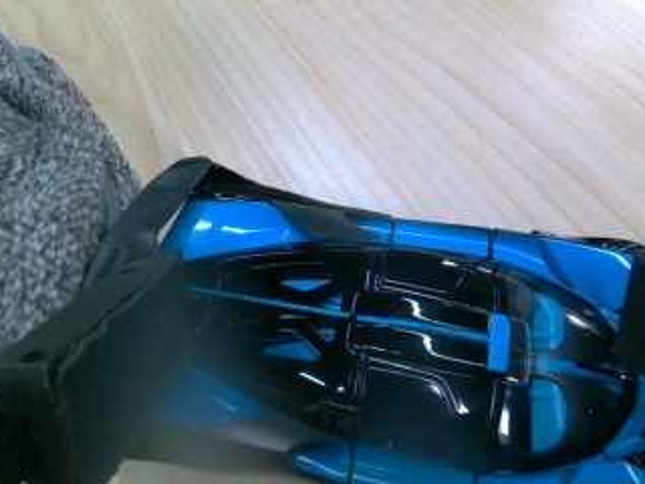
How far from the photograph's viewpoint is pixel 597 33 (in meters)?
0.165

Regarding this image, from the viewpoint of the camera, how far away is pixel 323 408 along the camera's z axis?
3.37 inches

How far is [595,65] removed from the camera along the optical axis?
6.19 inches

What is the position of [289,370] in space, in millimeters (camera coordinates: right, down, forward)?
(-6, 26, 89)

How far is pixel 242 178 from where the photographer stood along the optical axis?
0.115 metres

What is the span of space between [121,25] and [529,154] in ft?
0.582

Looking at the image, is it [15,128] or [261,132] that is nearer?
[15,128]

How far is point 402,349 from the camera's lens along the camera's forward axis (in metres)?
0.085

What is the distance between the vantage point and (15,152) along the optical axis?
0.124 metres

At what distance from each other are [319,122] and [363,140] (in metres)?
0.018

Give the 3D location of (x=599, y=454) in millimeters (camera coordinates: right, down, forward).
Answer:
(55, 42, 81)

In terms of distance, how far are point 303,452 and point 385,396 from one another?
0.064ft

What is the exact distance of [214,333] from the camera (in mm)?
95

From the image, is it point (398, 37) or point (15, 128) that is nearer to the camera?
point (15, 128)

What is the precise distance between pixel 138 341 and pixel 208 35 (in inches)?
6.24

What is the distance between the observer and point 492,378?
81 mm

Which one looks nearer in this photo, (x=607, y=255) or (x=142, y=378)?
(x=142, y=378)
